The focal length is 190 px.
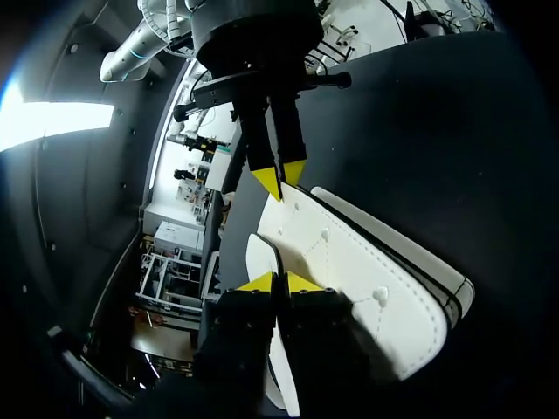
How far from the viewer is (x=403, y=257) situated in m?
0.09

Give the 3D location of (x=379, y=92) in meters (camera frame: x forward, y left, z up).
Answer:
(0.144, -0.104, 0.119)

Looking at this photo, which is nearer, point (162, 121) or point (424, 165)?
point (424, 165)

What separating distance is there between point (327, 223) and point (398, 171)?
2.83 inches

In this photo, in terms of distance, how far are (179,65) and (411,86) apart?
5895mm

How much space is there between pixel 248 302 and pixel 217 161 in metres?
1.55

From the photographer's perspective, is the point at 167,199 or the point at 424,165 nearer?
the point at 424,165

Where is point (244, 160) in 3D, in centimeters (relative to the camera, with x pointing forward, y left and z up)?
(141.0, 27.2, 37.0)

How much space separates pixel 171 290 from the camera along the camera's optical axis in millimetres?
2805

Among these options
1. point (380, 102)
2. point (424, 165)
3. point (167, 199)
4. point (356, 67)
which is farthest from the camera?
point (167, 199)

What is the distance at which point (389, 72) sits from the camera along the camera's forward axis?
0.13 meters

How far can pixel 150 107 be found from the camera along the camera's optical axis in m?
3.60

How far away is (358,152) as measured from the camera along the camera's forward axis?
0.16 m

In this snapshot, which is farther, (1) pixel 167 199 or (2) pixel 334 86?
(1) pixel 167 199

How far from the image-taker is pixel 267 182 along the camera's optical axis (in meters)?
0.16

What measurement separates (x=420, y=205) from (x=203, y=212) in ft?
17.51

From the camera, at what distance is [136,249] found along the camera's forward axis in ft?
13.01

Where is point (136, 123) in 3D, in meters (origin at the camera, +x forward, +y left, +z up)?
(3.558, 3.931, 2.302)

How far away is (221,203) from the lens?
2263 mm

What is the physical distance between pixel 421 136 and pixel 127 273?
5.54 meters

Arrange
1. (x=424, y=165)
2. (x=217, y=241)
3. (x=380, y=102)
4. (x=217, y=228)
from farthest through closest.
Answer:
(x=217, y=228), (x=217, y=241), (x=380, y=102), (x=424, y=165)

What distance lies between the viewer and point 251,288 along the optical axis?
9.4cm

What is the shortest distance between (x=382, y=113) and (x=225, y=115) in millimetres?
5045
